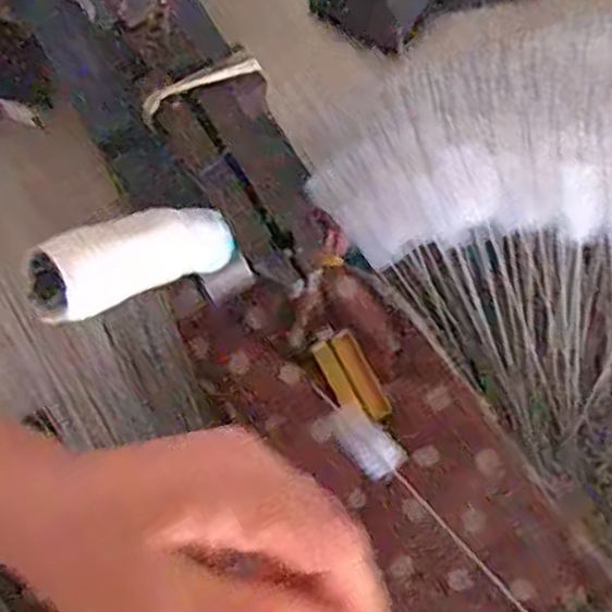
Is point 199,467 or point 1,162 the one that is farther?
point 1,162

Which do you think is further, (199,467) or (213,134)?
(213,134)

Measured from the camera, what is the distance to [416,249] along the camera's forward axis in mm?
417

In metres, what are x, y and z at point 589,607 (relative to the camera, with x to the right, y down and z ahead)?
(0.139, 0.148, 0.399)

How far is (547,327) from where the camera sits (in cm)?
41.0

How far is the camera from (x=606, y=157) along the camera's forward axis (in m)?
0.346

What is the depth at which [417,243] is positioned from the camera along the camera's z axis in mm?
411

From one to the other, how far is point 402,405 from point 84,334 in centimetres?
20.2

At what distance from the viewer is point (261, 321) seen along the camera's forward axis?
420mm

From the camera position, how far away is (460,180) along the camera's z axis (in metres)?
0.394

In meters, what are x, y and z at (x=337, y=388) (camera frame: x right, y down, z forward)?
(0.016, 0.043, 0.416)

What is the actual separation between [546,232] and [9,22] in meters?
0.326

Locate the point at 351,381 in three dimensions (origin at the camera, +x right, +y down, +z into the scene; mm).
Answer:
(24, 40, 418)

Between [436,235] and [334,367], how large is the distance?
0.284 feet

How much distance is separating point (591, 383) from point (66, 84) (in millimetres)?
366

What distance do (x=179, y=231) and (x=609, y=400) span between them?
265 mm

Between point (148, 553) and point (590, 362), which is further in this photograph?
point (590, 362)

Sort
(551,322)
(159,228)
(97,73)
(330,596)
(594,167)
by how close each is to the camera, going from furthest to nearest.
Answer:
(97,73), (551,322), (594,167), (159,228), (330,596)

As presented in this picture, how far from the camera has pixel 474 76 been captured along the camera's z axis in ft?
1.393

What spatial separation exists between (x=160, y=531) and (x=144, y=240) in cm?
9.2

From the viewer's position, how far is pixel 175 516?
232mm

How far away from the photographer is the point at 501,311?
415mm

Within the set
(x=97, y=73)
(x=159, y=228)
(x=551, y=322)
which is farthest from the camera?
(x=97, y=73)
